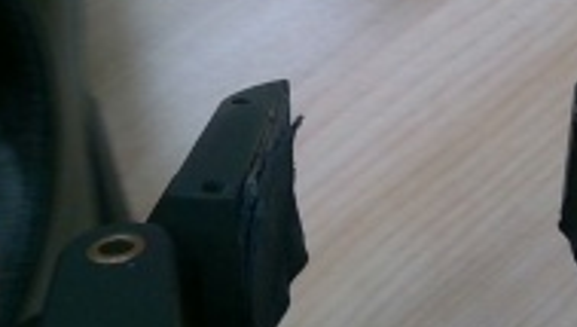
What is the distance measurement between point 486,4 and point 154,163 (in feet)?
0.40

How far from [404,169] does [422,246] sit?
0.03 m

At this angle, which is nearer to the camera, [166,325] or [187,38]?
[166,325]

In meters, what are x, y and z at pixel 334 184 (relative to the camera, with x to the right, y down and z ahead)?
(0.015, 0.007, 0.212)

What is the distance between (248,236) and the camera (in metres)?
0.08

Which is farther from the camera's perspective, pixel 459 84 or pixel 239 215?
pixel 459 84

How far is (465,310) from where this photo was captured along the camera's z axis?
0.21 m

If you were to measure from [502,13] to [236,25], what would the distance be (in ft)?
0.30

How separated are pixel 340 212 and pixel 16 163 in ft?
0.31

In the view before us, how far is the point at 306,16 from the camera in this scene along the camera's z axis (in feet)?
0.71

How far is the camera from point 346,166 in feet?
0.70

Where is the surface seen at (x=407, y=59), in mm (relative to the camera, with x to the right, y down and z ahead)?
(40, -35, 217)

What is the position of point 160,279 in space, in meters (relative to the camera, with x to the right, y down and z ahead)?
(-0.013, 0.012, 0.069)

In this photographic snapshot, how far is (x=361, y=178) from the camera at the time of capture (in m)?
0.21

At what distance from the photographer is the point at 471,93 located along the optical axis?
0.715 feet

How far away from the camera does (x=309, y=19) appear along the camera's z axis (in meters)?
0.22

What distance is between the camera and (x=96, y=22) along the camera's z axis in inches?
8.37

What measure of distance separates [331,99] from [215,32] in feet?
0.14

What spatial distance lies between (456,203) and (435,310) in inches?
1.37

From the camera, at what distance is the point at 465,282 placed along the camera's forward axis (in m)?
0.21

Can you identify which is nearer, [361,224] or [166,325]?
[166,325]
